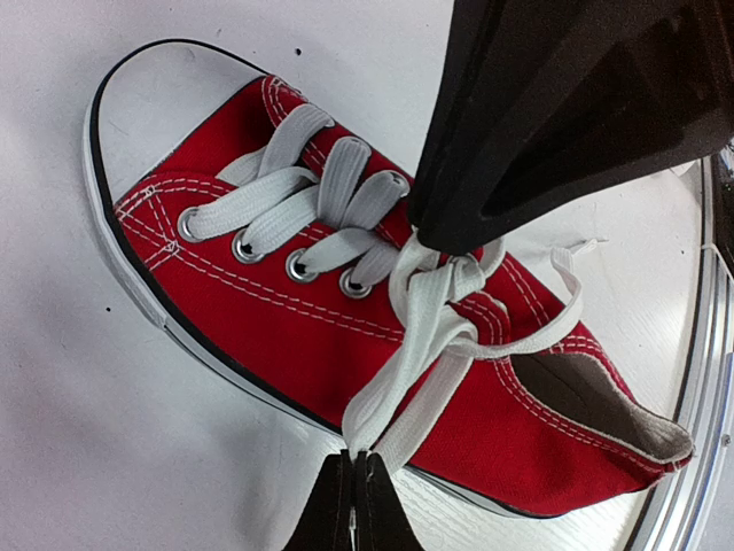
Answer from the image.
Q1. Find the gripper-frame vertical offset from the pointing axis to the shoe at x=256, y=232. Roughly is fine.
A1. 5 centimetres up.

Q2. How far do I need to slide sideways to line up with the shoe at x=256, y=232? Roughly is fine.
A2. 3 centimetres left.

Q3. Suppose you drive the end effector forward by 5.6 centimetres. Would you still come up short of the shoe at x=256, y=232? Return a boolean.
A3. False

